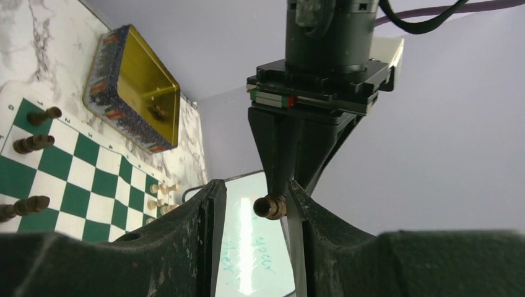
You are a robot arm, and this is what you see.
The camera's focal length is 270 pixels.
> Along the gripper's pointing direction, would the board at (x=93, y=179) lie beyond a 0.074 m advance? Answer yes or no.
yes
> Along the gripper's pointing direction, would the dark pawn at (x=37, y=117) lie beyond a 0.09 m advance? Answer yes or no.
yes
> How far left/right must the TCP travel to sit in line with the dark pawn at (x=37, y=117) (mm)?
left 249 mm
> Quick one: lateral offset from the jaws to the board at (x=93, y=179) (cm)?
left 22.8 cm
